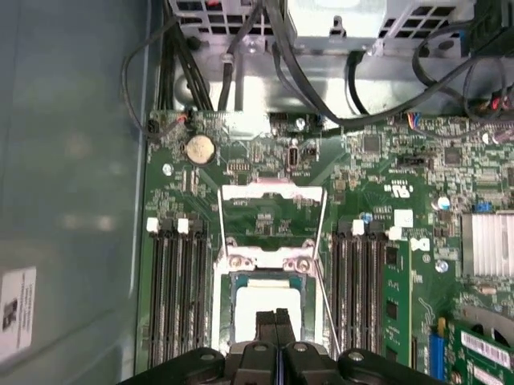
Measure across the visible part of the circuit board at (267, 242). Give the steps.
Real size ≈ 22.6 cm
Opposite edges: (142, 242), (465, 243)
Apparent size = √((465 - 142)² + (243 - 242)²) = 323 px
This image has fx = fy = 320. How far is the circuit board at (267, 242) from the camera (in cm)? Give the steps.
Depth = focal length · real size / apparent size = 320 · 22.6 / 323 = 22.4 cm
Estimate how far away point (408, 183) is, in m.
0.226
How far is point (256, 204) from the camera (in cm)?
22.6
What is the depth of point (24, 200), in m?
0.116
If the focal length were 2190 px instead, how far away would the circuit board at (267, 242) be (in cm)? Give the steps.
Depth = focal length · real size / apparent size = 2190 · 22.6 / 323 = 153.2 cm
